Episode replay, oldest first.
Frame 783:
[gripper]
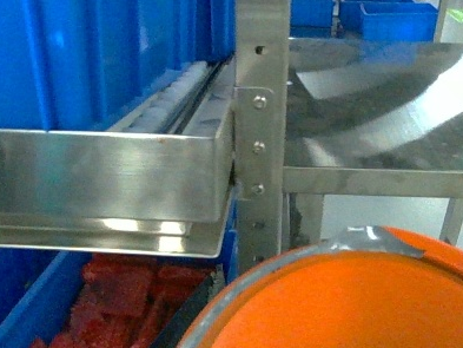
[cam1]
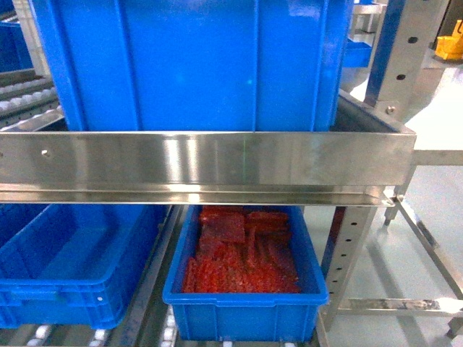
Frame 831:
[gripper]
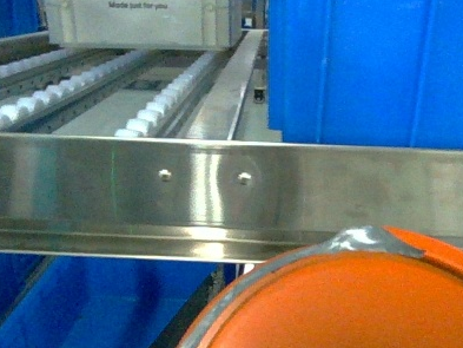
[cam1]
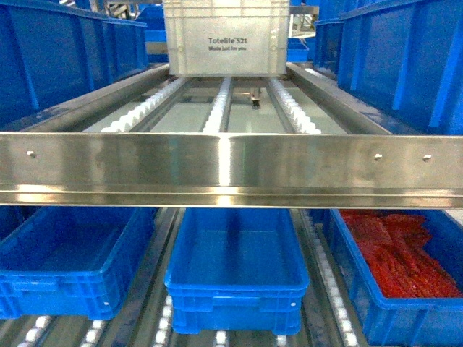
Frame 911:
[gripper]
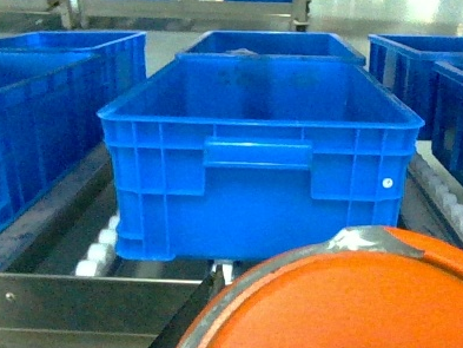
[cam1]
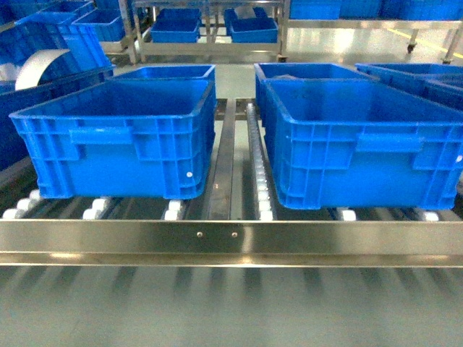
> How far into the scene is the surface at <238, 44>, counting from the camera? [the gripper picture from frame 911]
Judging by eye, the surface at <238, 44> is 1262 millimetres from the camera.
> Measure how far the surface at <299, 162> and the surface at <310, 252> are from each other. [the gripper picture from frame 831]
The 3D distance between the surface at <299, 162> and the surface at <310, 252> comes to 211 millimetres.
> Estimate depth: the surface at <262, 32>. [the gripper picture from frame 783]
From where the picture was taken, the surface at <262, 32> is about 426 millimetres away.
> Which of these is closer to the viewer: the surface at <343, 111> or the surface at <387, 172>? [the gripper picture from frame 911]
Of the surface at <343, 111> and the surface at <387, 172>, the shallower in depth is the surface at <387, 172>.
